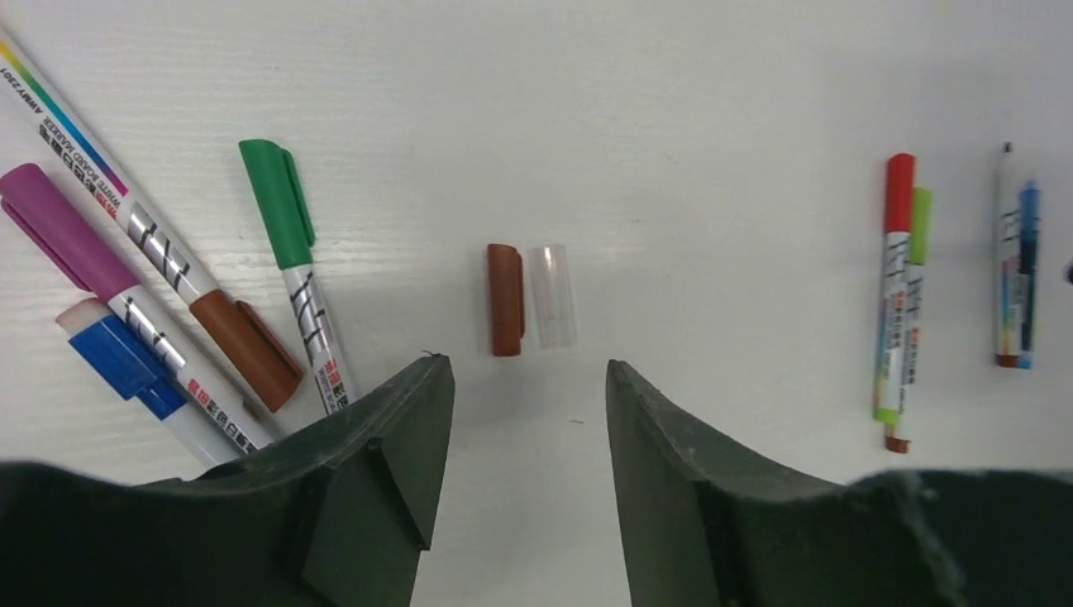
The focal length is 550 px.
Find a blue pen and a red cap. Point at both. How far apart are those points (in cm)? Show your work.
Blue pen: pixel (1030, 195), depth ≈ 33.3 cm
Red cap: pixel (904, 161), depth ≈ 28.4 cm
Gap in the image plane ≈ 11.0 cm
Depth gap = 33.3 - 28.4 = 4.9 cm
Distance = √(gap in the image plane² + depth gap²) = √(11.0² + 4.9²) = 12.0 cm
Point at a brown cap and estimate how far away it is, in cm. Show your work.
Location: (233, 323)
Opposite edges: (209, 293), (290, 395)
Apparent size = √((290 - 209)² + (395 - 293)²) = 130 px
Physical size ≈ 4.0 cm
Depth = focal length · physical size / apparent size = 550 · 4.0 / 130 = 16.9 cm
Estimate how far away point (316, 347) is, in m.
0.179
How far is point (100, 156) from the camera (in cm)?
15.8
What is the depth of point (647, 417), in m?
0.097
